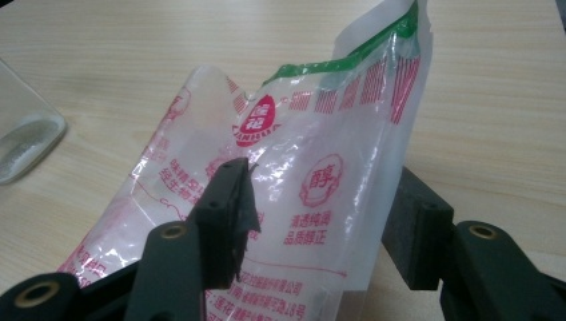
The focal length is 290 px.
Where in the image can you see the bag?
[319,134]

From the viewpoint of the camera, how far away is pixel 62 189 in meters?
0.199

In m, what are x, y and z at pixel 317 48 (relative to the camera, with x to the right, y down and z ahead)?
(0.029, -0.095, 0.245)

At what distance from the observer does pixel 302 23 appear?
277 mm

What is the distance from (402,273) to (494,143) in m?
0.120

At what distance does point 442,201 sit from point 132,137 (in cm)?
21.5

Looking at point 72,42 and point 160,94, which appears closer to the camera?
point 160,94

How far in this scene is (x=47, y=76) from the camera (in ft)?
1.032

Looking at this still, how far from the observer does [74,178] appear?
20.4 cm

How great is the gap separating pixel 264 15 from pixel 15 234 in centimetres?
27.7

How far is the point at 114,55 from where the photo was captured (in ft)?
1.037

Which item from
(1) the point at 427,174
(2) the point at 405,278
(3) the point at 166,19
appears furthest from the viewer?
(3) the point at 166,19

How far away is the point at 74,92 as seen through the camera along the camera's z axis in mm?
282

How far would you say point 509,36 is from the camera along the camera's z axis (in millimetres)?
207

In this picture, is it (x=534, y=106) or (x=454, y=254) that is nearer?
(x=454, y=254)

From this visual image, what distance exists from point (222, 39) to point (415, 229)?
0.273 metres

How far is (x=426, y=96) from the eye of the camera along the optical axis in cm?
18.6

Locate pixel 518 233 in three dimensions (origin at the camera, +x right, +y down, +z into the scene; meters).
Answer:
(0.103, 0.032, 0.126)
